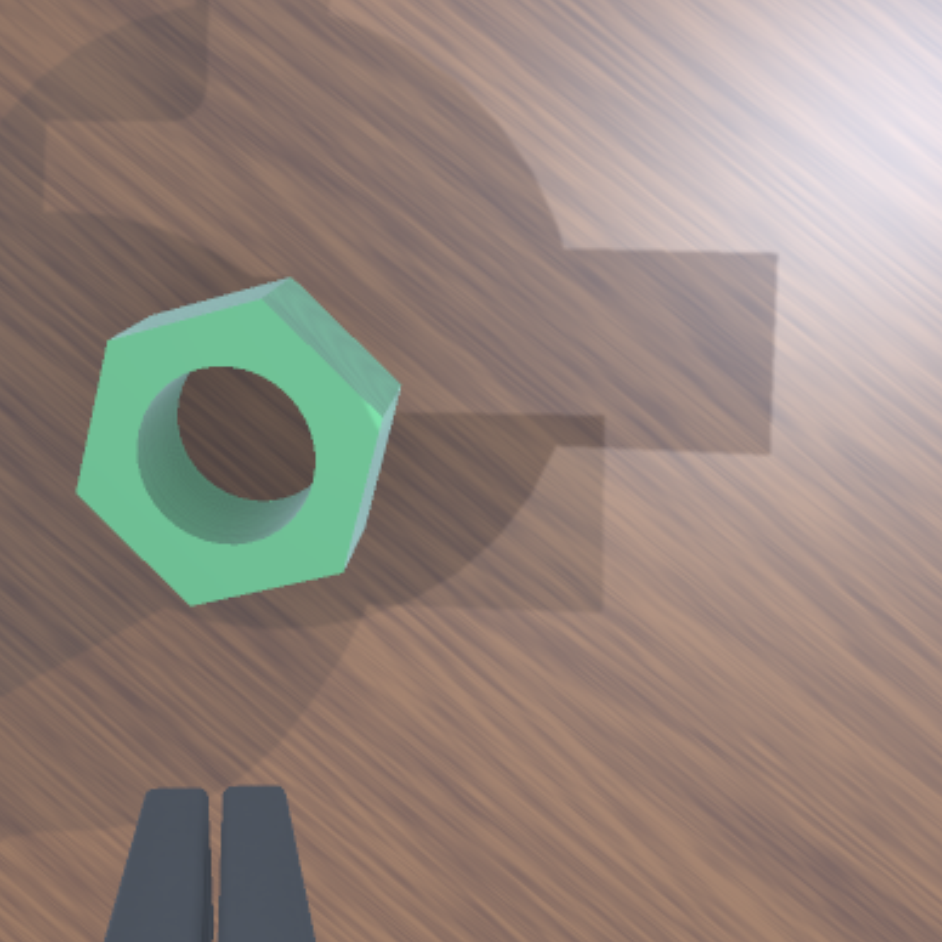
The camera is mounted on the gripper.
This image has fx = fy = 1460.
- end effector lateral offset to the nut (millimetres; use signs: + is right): -7
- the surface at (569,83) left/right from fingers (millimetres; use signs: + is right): +45
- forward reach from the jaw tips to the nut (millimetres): 108
